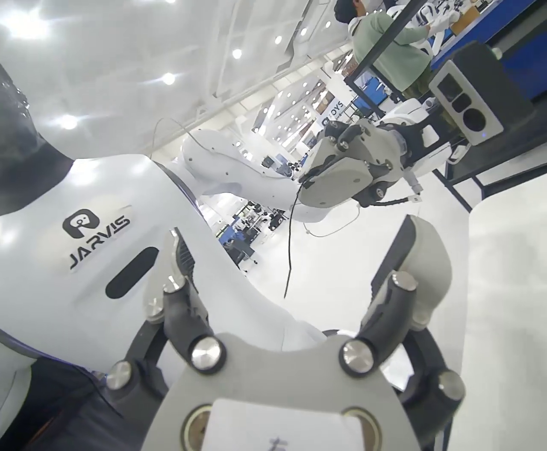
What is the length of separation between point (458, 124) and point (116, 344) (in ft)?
1.330

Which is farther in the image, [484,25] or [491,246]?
[484,25]

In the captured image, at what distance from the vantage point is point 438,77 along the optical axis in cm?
14.9

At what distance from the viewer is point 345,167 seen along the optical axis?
0.151m

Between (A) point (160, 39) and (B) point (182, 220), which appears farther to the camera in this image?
(A) point (160, 39)

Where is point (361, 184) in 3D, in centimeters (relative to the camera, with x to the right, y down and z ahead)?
(6.7, -2.6, 16.6)

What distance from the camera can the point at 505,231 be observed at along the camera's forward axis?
0.331 m

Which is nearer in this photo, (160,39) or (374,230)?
(374,230)

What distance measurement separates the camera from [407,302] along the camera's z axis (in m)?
0.070

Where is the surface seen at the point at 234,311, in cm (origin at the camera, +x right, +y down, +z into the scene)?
(-7.5, 15.8, 33.8)

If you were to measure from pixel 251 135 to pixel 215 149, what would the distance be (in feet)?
19.883

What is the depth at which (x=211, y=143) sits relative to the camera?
38.5 centimetres

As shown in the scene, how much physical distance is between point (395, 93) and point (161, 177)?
1.230 metres

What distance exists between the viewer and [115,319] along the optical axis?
0.220 metres

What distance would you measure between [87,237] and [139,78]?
467.1cm

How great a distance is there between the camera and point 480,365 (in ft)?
0.777

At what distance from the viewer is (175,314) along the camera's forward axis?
7.2cm

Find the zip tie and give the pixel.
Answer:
[289, 244]
